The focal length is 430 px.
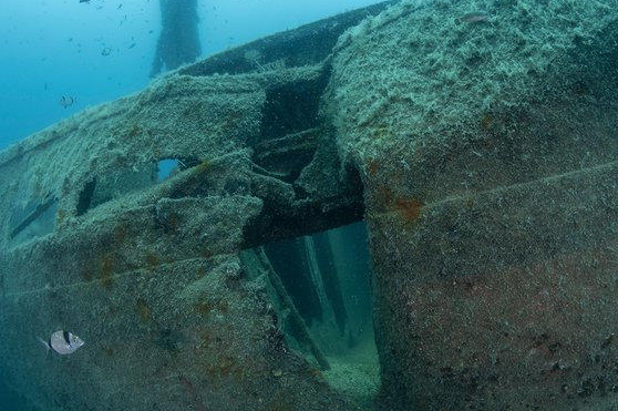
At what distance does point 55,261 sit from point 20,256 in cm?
96

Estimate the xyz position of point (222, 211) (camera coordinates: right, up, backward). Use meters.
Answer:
(-0.59, -0.04, -2.98)

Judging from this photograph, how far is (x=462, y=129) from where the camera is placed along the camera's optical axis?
248 centimetres

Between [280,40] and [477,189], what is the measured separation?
399 cm

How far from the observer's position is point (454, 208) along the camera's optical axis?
243 cm

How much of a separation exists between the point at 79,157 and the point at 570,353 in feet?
13.9

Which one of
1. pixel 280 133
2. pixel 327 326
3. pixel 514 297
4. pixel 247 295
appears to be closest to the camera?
pixel 514 297

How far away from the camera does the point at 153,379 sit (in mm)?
3083

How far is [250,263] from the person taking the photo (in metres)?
4.05

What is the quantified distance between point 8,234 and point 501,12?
5.68 meters

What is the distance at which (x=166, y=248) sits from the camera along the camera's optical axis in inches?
119

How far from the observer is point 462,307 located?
2.39 meters

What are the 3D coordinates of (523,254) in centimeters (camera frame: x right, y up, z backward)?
(120, -27, -236)

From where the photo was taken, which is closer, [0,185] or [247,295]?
[247,295]

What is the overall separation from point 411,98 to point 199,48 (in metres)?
14.9

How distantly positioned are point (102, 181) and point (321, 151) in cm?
284

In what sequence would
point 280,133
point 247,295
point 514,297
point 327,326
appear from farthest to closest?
point 327,326
point 280,133
point 247,295
point 514,297

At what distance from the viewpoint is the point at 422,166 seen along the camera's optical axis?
8.19 feet

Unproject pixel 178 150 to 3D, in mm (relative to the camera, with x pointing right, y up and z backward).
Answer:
(-995, 422, -3388)

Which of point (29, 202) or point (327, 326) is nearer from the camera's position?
point (29, 202)

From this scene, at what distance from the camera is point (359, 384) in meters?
3.11

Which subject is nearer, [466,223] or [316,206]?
[466,223]

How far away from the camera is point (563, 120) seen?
247cm
